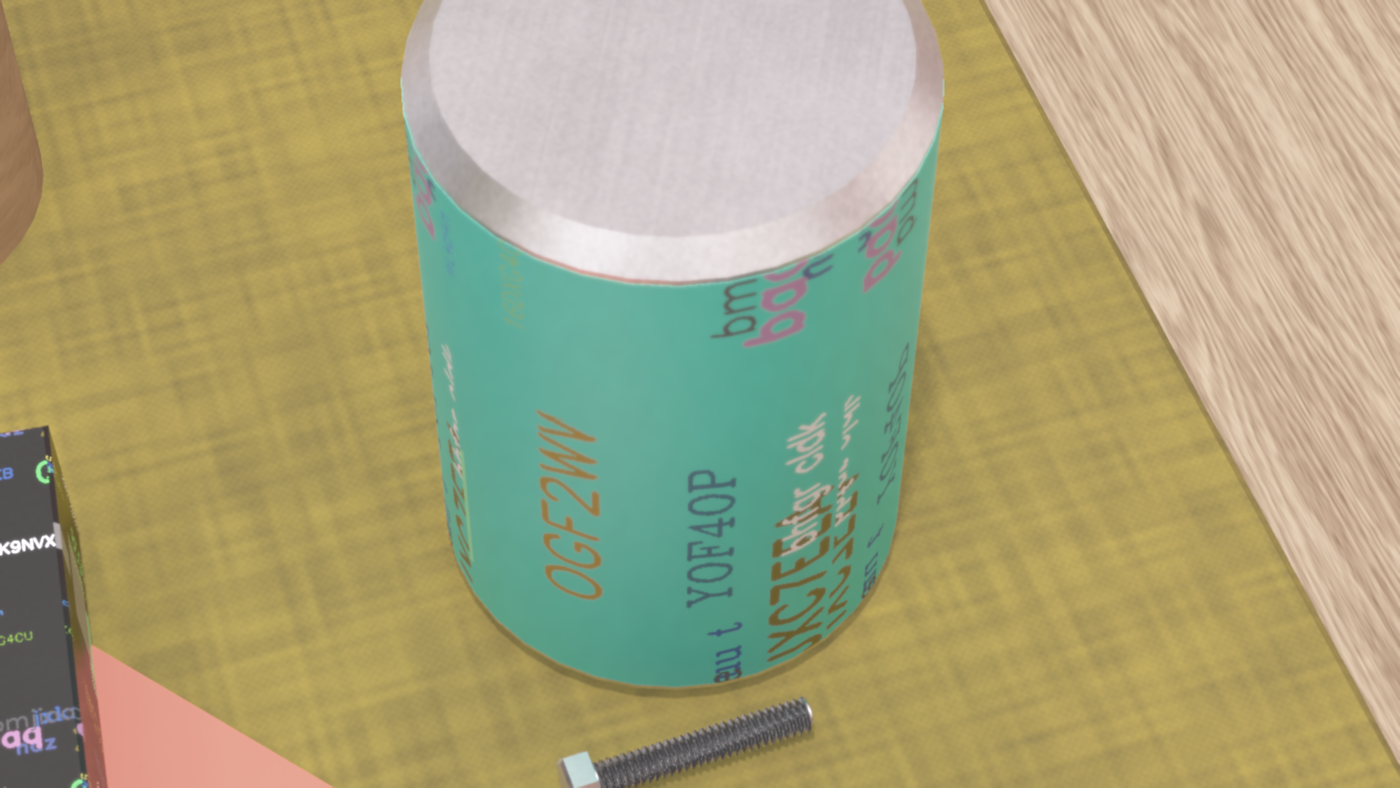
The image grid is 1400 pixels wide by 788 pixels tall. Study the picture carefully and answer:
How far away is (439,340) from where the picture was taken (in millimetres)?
422

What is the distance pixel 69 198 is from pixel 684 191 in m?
0.18

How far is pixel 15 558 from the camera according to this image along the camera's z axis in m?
0.44

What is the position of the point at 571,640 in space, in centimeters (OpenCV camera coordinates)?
(-2.0, 3.8, 45.4)

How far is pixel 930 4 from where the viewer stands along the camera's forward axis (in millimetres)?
555

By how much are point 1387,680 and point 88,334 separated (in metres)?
0.80

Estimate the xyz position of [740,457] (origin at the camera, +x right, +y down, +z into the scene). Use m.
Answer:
(0.006, 0.009, 0.411)

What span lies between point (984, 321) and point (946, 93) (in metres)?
0.05

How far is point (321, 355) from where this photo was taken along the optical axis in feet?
1.65

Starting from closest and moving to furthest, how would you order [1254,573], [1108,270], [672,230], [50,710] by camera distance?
1. [672,230]
2. [50,710]
3. [1254,573]
4. [1108,270]

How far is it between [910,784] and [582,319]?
0.11m

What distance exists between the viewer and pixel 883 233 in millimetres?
390

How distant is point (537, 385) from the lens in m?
0.40

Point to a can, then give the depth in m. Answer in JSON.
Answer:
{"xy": [672, 314], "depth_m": 0.383}

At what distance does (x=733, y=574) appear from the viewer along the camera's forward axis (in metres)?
0.43

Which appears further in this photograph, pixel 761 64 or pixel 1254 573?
pixel 1254 573

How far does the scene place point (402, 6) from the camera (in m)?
0.55

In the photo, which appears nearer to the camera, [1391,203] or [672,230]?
[672,230]
